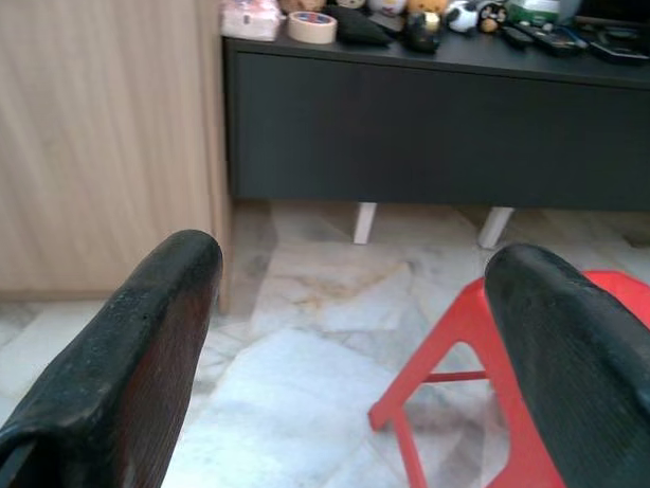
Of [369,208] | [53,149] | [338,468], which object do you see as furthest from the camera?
[369,208]

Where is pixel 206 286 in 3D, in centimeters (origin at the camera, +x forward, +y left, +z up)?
(9.4, 2.6, -0.9)

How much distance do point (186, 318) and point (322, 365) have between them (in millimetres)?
906

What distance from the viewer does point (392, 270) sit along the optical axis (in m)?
1.22

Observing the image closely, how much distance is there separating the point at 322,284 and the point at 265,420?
399mm

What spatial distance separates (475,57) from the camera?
2.954 ft

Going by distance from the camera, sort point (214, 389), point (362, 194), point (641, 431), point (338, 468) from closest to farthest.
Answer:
point (641, 431), point (338, 468), point (214, 389), point (362, 194)

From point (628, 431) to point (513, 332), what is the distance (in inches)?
1.26

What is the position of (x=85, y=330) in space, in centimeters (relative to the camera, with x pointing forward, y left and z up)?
(6.5, 3.6, -1.3)

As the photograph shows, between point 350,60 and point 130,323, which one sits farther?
point 350,60

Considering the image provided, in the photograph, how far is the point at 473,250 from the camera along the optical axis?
52.58 inches

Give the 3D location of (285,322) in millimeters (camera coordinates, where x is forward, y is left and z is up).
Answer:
(1027, 96, -186)

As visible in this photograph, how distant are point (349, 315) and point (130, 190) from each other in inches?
22.87

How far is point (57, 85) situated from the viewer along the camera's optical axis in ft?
2.02

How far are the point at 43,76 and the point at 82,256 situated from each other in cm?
35.6

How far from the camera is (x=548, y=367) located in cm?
7.7

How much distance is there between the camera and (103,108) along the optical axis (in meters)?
0.65

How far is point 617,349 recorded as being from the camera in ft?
0.21

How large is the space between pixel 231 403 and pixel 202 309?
2.745 ft

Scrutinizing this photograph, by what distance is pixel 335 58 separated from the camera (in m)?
0.82

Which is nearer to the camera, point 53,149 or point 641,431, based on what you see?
point 641,431

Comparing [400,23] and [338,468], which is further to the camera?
[400,23]

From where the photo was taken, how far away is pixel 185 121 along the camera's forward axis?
2.223ft
